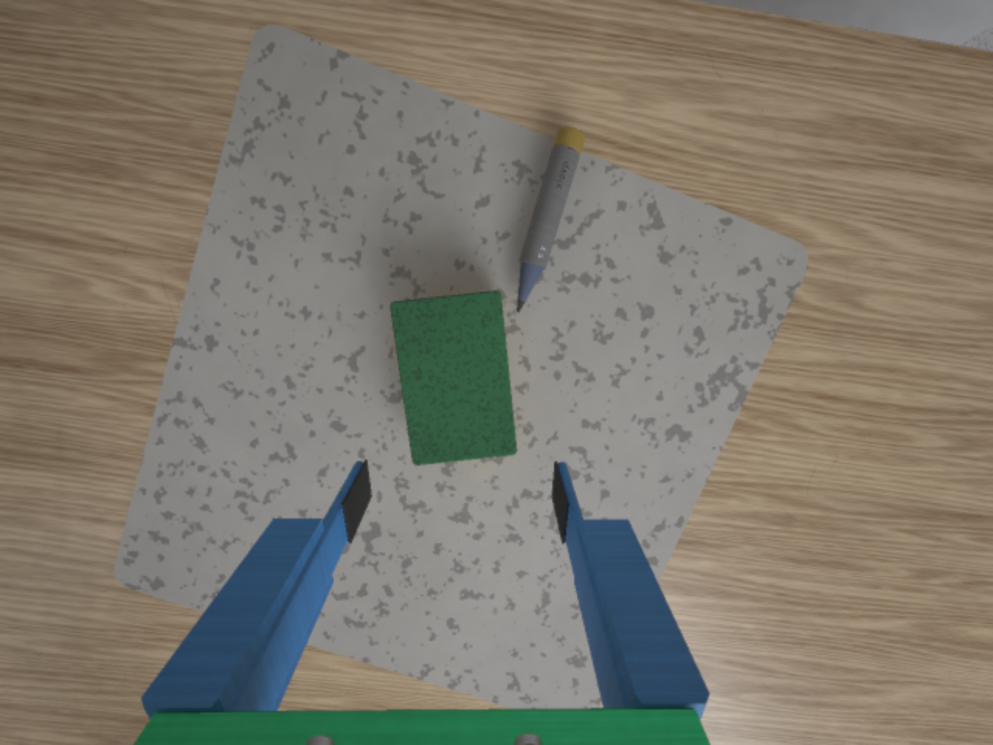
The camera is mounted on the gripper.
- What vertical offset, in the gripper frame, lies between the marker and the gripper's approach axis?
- Up: 9.8 cm
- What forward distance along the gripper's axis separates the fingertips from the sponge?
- 7.8 cm
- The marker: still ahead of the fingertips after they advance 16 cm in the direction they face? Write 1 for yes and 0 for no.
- 0
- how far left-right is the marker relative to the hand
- Right: 4.4 cm
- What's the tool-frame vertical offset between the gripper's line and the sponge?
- Up: 1.0 cm
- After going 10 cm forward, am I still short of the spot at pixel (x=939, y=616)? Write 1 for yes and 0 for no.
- 0
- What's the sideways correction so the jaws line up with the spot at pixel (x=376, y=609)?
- Left: 7.0 cm
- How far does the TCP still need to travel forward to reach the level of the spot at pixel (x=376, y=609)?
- 6.9 cm
